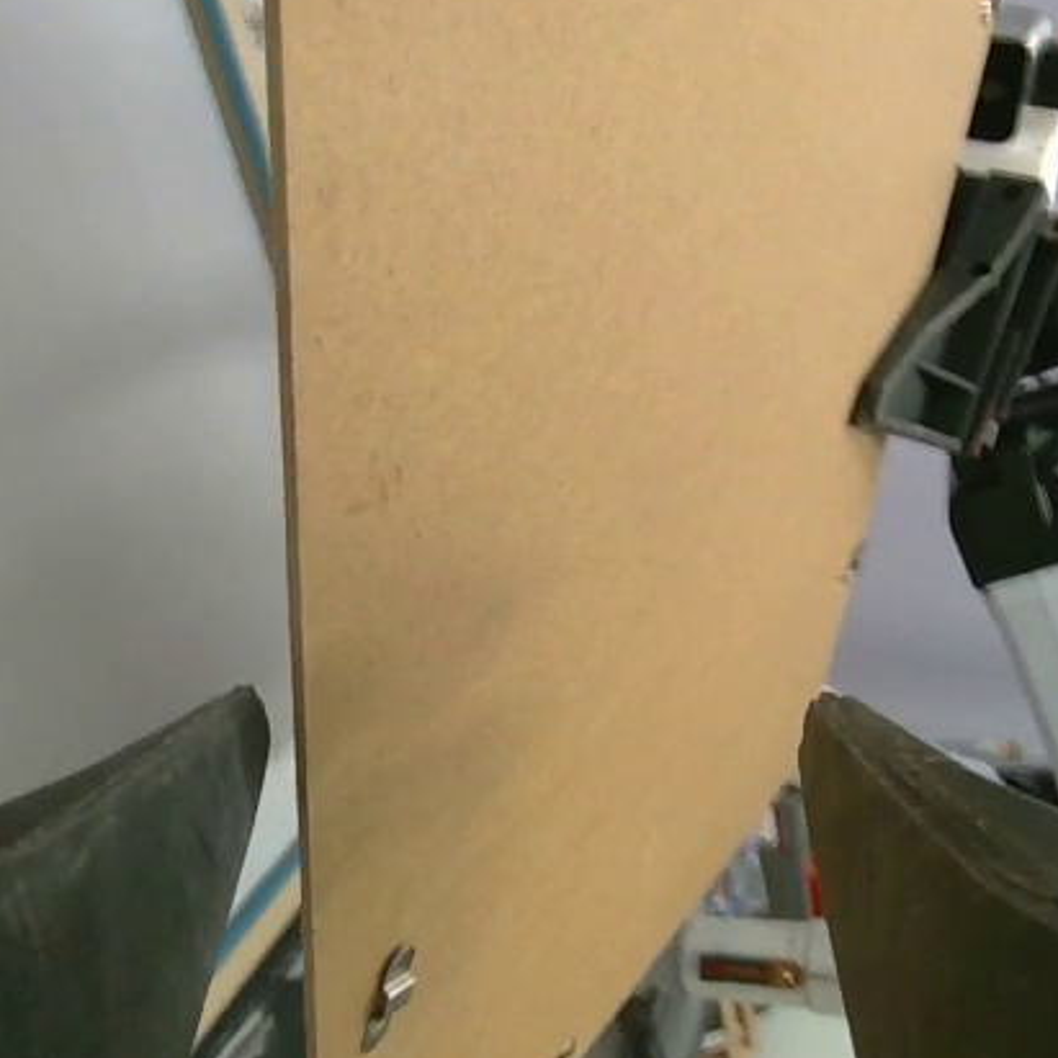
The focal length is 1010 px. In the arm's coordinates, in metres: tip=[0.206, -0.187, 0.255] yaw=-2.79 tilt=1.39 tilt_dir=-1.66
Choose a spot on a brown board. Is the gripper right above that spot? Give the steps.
Brown board: at (611, 212)
Where the gripper would land: (429, 723)
Gap right in the image ≈ -0.005 m (measured parallel to the ground, though from here the point appears right of the landing spot)
Gap up in the image ≈ 0.077 m
Image right, in the arm's axes = (cos(yaw), sin(yaw)) = (cos(-2.79), sin(-2.79)) = (-0.939, -0.344)
Image up, in the arm's axes = (-sin(yaw), cos(yaw)) = (0.344, -0.939)
Move = gap right * image right + gap up * image up = -0.005 * (-0.939, -0.344) + 0.077 * (0.344, -0.939) = (0.031, -0.071) m
Target = tip + move = (0.206, -0.187) + (0.031, -0.071) = (0.237, -0.258) m
Distance to move = sqrt(0.031^2 + (-0.071)^2) = 0.077 m
Lined up (within 0.02 m)? 0.077 >= 0.02, so no
